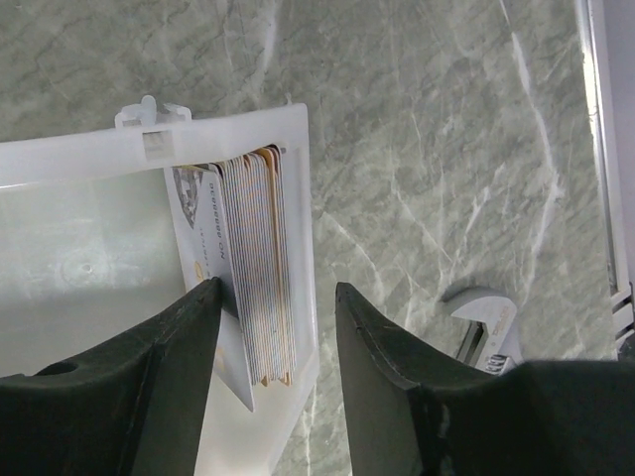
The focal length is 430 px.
How far is the spot seen at (483, 321) from me, looking through this camera (meters)? 0.254 m
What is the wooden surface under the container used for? The surface isn't wooden; it has a grey marble look with pale veins.
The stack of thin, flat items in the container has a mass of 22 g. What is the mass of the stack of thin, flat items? 22 g
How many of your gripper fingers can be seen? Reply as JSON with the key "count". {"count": 2}
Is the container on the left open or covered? Open at the top
